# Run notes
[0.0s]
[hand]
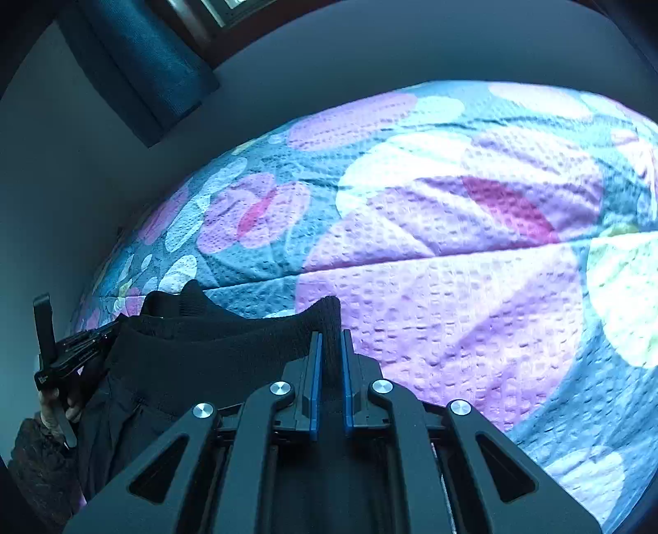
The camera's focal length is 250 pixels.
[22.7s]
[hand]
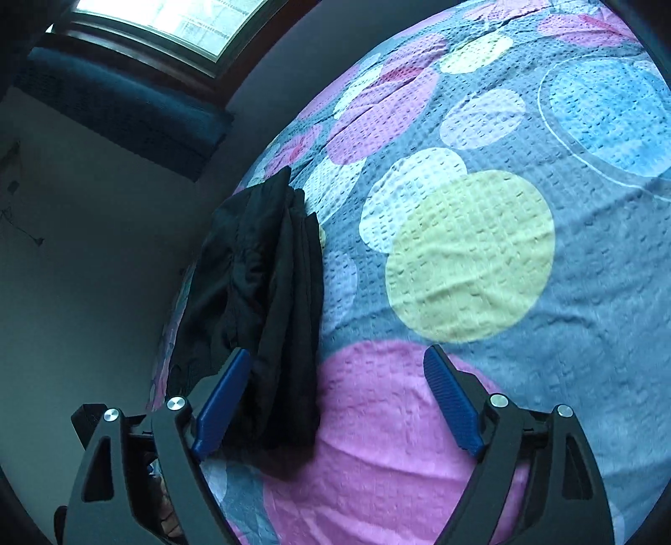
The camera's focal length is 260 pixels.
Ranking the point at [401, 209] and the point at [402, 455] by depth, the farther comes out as the point at [401, 209].
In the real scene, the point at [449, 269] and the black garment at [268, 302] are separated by 11.3 cm, point to point.
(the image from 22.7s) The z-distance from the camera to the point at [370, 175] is 21.5 cm.
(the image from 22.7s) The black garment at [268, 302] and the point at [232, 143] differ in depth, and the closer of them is the black garment at [268, 302].
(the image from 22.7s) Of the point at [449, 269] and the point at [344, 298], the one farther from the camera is the point at [344, 298].
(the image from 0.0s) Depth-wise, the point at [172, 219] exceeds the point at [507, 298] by 29.5 cm.
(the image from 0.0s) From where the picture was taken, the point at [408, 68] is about 34.3 cm away.
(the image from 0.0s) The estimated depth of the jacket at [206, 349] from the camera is 16.2 cm.
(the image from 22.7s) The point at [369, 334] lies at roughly 14.8 cm from the camera.
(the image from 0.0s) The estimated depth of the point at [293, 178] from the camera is 24.6 cm.
